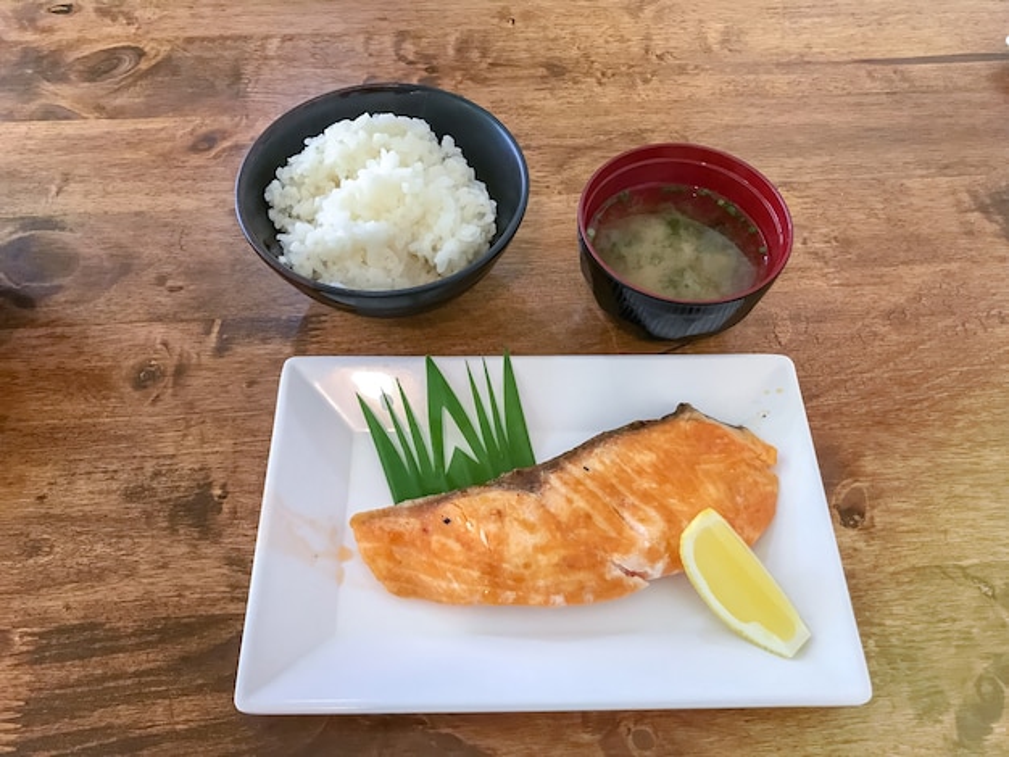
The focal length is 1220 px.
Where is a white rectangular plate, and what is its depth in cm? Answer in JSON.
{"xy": [526, 649], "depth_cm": 49.0}
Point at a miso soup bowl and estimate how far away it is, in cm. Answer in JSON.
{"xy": [695, 179], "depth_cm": 58.5}
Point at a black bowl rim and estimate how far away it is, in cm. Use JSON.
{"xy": [395, 292], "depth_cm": 53.9}
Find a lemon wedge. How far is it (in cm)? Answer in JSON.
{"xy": [739, 585], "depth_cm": 49.7}
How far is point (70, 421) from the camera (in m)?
0.568
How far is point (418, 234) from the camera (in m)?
0.578
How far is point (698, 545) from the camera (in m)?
0.496
